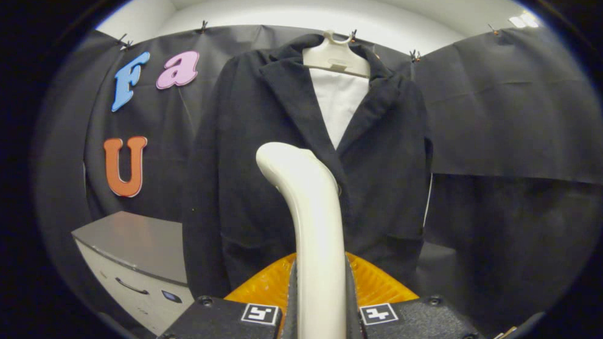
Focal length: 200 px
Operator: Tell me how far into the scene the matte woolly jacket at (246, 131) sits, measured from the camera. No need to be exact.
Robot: 26 cm
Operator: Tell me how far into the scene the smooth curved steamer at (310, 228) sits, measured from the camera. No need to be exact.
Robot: 11 cm
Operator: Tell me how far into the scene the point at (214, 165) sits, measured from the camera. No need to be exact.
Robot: 26 cm
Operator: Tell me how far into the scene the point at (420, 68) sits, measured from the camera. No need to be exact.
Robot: 78 cm
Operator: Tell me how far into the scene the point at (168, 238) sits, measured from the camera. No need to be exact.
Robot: 38 cm
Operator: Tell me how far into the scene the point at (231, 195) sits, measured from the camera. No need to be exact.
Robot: 25 cm
